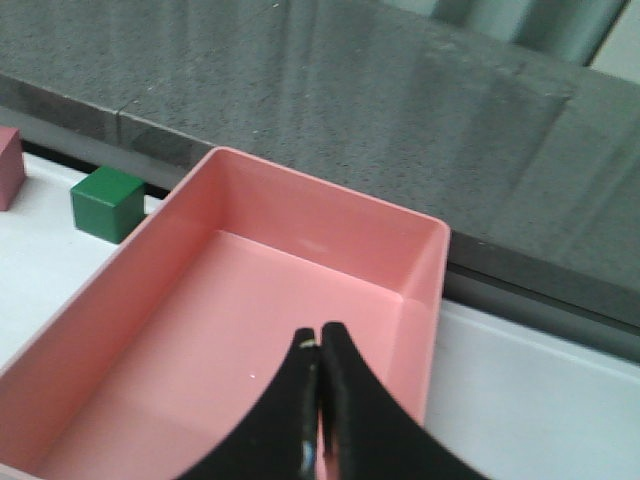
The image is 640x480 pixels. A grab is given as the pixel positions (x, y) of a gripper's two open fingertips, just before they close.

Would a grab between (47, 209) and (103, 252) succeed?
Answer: No

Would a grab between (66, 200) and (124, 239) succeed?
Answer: Yes

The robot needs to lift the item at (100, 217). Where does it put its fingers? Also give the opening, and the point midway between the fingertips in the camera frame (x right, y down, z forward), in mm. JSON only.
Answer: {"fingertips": [[67, 201], [139, 228]], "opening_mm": 79, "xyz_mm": [-220, -15, 491]}

